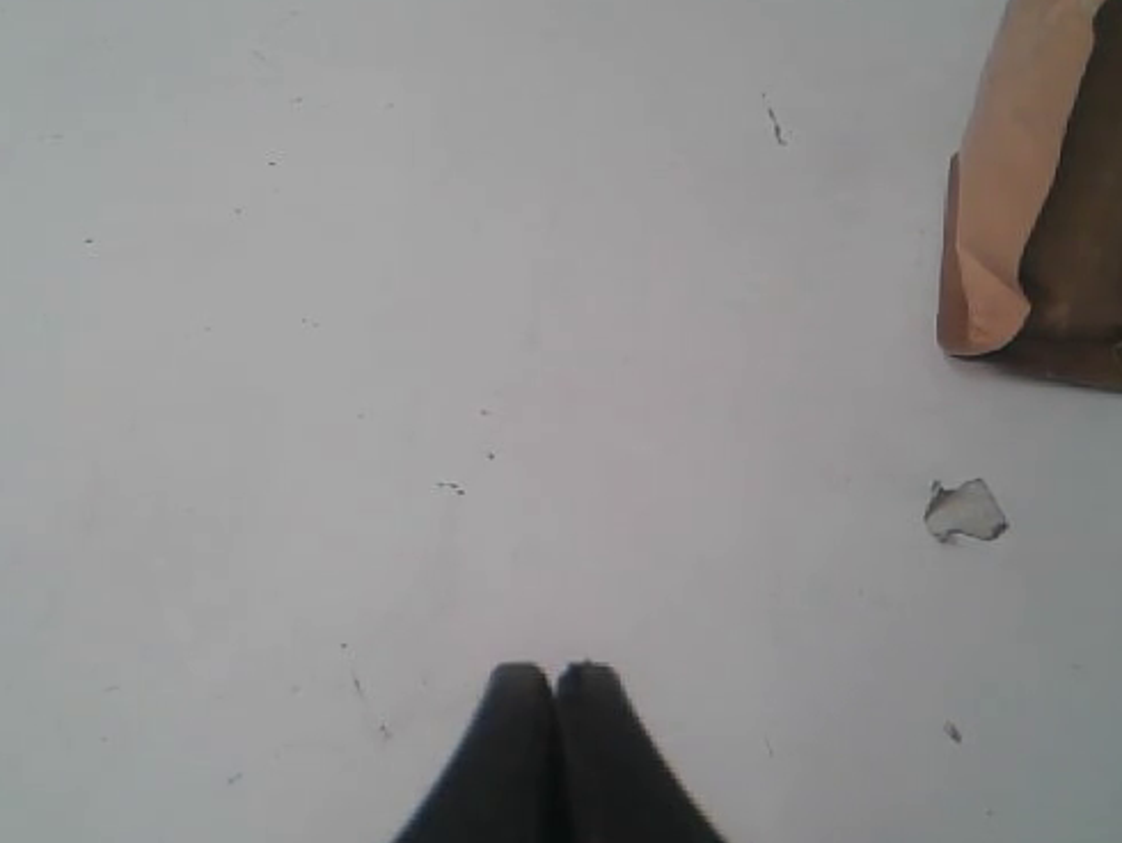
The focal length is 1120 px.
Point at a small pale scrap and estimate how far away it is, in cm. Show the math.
Location: (965, 509)
Endpoints: (923, 513), (1001, 508)
Size in pixels = sqrt((1001 - 923)^2 + (513 - 508)^2) = 78 px
Actual size: about 2.0 cm
Depth = focal length * actual size / size in pixels = 1120 * 2.0 / 78 = 28.7 cm
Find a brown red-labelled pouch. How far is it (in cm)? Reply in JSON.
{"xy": [1091, 177], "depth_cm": 28.8}
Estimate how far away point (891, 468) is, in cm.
30.9
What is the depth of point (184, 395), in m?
0.354
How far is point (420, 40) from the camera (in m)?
0.529
